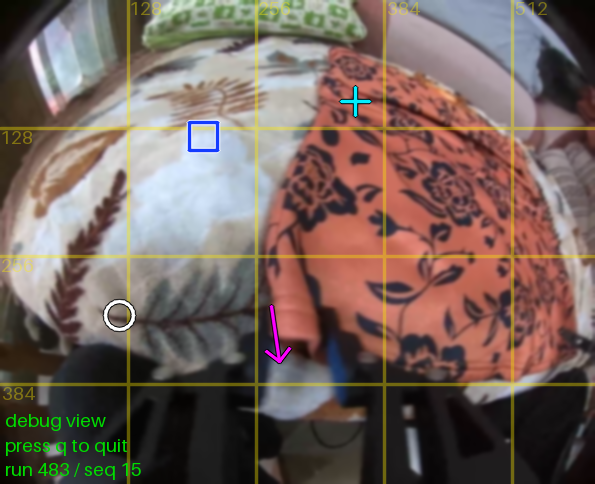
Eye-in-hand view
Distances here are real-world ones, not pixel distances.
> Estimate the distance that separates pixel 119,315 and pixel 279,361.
109 mm
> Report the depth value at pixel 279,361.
121 mm
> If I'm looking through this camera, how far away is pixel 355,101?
213 mm
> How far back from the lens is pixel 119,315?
114 mm
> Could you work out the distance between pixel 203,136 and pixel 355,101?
175 mm
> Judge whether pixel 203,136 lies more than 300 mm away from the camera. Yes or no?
no
